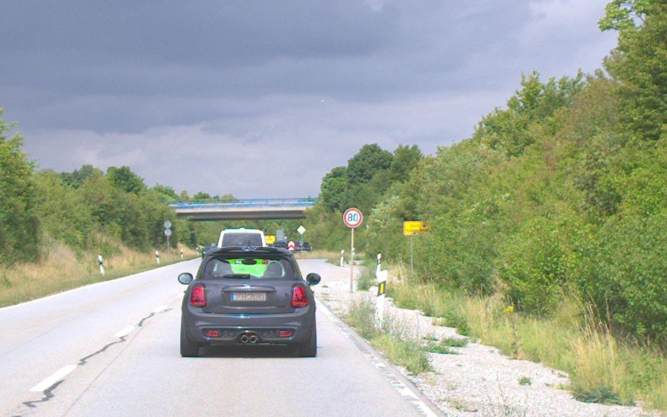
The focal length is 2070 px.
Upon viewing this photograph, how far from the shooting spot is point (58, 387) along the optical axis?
830 inches

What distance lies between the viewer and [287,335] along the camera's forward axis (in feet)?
81.8

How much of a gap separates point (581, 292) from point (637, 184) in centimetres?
232

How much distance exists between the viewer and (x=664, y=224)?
103 feet

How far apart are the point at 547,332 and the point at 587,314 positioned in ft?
6.52

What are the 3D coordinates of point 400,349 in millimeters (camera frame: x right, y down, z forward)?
(917, 1920, 28347)

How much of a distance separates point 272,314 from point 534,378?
130 inches

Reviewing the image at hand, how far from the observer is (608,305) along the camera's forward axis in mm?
32304

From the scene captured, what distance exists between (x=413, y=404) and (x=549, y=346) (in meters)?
13.3

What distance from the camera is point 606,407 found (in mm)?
21251

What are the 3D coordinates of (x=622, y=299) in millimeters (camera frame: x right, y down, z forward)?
(4398, 1369, 31577)

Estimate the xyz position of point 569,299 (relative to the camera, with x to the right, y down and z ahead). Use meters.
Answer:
(4.24, 1.62, 37.16)

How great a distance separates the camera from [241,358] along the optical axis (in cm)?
2648

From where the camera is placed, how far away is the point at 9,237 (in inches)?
3087

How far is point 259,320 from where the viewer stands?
82.1 feet

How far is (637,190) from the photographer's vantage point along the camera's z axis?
3432 centimetres
